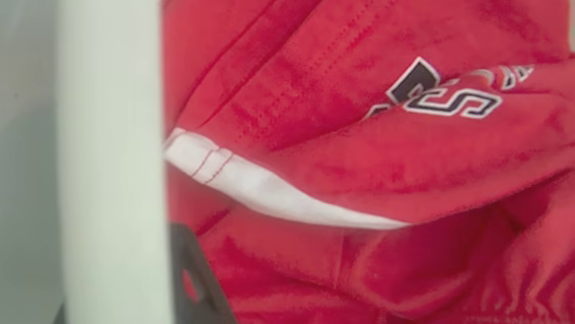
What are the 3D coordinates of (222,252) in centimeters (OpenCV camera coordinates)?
(-2.3, 3.3, 18.2)

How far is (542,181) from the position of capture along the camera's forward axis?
0.181 meters

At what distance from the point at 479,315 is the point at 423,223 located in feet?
0.110

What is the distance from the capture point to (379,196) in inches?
6.79

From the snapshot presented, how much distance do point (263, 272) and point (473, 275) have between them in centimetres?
6.8

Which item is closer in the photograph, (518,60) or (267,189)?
(267,189)

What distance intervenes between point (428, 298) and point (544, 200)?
0.046 metres

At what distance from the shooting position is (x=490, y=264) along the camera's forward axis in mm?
178

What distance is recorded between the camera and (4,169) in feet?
0.616

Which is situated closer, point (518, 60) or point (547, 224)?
point (547, 224)

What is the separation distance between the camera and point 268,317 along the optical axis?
18.3 centimetres

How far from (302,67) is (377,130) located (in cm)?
3.3

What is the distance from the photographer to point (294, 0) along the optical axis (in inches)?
7.41

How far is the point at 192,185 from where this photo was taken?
0.173m

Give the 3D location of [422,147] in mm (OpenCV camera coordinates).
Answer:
(42, -4, 176)

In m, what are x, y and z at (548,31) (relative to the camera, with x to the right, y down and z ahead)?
(0.090, -0.046, 0.208)

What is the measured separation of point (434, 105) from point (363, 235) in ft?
0.158

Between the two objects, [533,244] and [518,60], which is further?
[518,60]

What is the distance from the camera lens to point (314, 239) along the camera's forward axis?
181 millimetres

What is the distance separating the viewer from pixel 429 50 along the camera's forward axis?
19.5 cm
